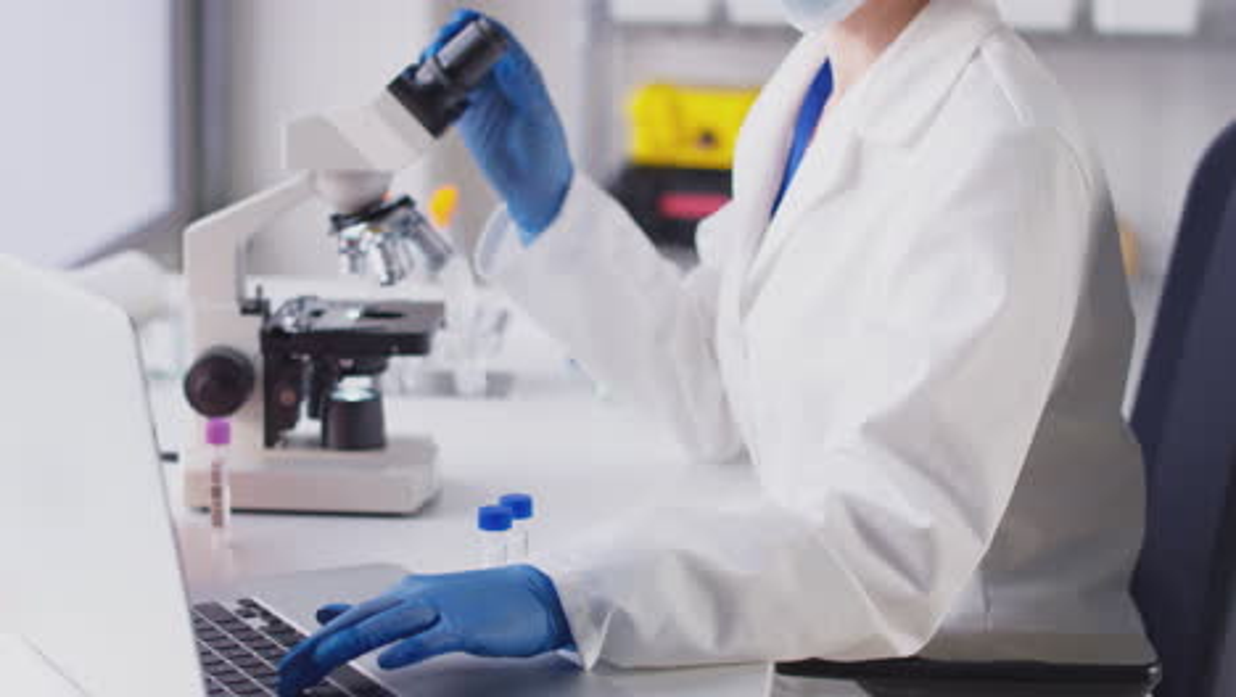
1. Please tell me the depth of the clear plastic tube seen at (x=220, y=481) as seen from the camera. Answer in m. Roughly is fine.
1.9
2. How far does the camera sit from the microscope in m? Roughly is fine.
1.9
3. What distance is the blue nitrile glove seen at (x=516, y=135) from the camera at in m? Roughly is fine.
2.1
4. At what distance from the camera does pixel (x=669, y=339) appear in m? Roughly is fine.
2.1
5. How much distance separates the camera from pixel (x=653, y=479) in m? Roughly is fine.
2.0
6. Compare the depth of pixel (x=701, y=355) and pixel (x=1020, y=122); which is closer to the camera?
pixel (x=1020, y=122)
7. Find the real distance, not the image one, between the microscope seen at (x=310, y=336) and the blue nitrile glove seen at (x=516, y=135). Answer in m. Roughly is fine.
0.3
